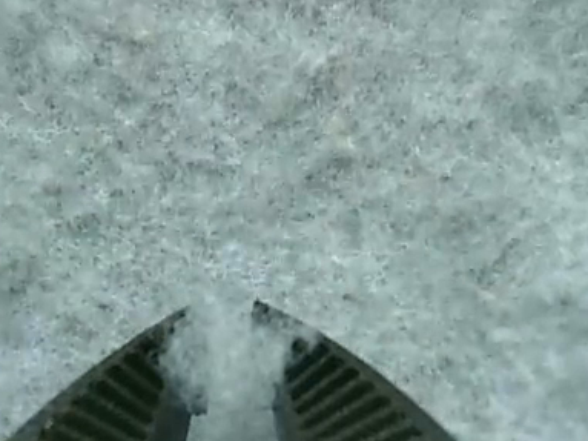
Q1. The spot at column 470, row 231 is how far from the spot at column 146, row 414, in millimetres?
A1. 71 mm

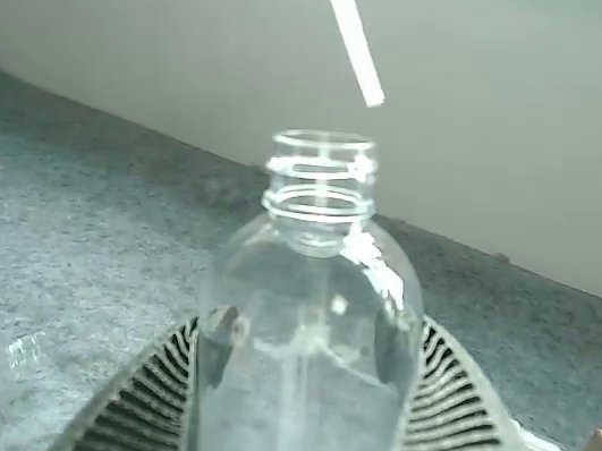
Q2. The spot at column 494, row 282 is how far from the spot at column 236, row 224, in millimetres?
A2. 217 mm

